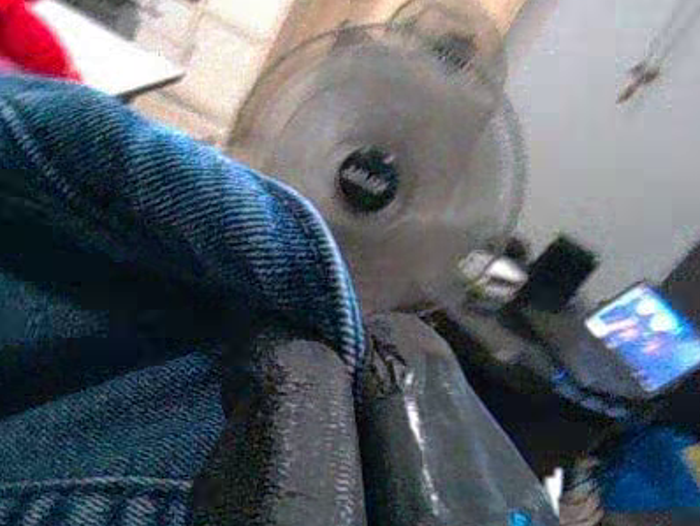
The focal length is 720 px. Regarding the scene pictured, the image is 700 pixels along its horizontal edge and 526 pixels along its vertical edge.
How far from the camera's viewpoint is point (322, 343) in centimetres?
8.1

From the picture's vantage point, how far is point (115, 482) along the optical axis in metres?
0.093

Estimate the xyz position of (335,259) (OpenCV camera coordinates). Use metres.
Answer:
(-0.002, 0.000, 0.086)

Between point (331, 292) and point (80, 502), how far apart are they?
0.147 feet

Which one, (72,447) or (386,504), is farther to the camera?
(72,447)

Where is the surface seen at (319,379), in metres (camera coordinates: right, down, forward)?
(-0.003, 0.012, 0.073)

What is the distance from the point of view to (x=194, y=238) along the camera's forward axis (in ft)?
0.290

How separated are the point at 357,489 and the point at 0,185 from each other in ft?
0.245

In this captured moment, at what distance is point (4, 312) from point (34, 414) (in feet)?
0.059

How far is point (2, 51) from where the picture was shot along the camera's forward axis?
704 millimetres

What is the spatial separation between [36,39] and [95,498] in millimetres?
734

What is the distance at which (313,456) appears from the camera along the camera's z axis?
0.063 meters

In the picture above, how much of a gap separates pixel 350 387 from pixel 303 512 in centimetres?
2.1

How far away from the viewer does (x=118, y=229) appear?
9.8 cm

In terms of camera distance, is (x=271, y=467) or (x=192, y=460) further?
(x=192, y=460)

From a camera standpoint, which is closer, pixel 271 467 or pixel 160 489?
pixel 271 467

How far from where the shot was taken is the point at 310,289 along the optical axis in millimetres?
85

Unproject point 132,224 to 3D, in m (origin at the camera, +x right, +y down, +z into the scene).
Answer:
(-0.029, -0.005, 0.094)

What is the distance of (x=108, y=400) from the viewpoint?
10.2 cm

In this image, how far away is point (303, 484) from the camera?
0.060 meters
